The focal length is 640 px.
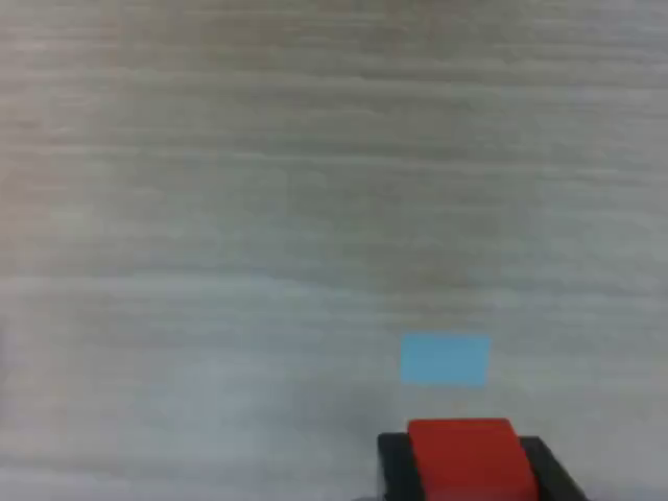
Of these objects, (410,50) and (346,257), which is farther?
(346,257)

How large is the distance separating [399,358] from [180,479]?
94 millimetres

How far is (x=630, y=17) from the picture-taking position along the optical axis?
6.13 inches

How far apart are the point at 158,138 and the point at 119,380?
3.37 inches

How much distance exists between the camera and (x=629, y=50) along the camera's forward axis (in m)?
0.159

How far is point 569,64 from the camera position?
0.161 meters

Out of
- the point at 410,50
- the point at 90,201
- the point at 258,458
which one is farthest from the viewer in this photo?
the point at 258,458

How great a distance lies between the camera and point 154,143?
0.578 feet

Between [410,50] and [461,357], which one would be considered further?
[461,357]

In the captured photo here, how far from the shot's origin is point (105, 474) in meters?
0.231

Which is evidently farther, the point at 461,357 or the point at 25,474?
the point at 25,474

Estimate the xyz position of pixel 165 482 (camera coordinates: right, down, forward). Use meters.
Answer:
(-0.060, 0.083, 0.232)

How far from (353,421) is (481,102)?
112mm

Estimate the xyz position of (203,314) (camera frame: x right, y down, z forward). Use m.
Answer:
(-0.041, 0.019, 0.200)

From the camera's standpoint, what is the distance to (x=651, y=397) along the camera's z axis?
0.673ft

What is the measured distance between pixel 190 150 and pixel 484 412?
0.126 metres

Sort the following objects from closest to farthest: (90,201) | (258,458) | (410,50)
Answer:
(410,50), (90,201), (258,458)

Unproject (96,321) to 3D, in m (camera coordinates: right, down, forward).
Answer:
(-0.075, 0.022, 0.203)

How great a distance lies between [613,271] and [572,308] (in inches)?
0.62

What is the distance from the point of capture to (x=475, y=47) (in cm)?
16.1

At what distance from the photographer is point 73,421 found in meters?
0.221

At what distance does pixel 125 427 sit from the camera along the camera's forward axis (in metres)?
0.221

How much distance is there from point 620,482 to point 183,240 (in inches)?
6.62
